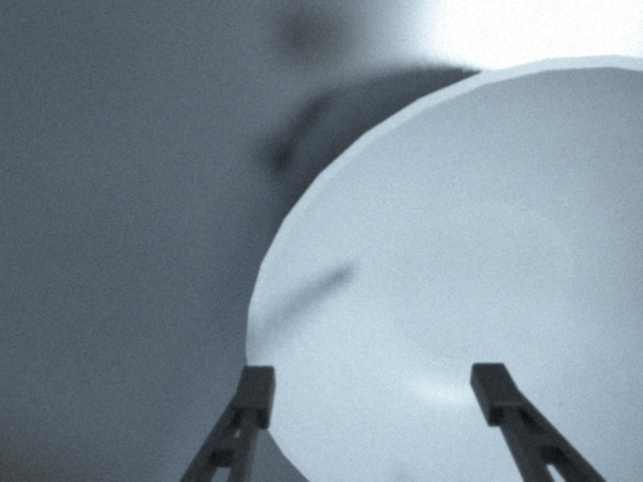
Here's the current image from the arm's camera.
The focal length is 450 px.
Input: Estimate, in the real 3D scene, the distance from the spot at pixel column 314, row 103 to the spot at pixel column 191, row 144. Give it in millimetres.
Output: Approx. 50 mm.
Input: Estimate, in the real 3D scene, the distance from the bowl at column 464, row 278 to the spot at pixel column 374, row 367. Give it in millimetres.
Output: Approx. 57 mm.
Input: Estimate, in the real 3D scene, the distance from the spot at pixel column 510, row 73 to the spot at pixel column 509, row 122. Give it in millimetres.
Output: Approx. 37 mm.
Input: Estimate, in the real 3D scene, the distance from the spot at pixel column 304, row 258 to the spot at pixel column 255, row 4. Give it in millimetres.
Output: Approx. 89 mm.
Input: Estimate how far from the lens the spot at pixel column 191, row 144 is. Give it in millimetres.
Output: Approx. 172 mm.
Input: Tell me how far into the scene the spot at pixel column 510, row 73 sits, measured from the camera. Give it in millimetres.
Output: Approx. 114 mm.
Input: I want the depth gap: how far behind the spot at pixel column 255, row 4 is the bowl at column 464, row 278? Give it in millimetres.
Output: Approx. 40 mm.
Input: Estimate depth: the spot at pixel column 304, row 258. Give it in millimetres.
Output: Approx. 159 mm.
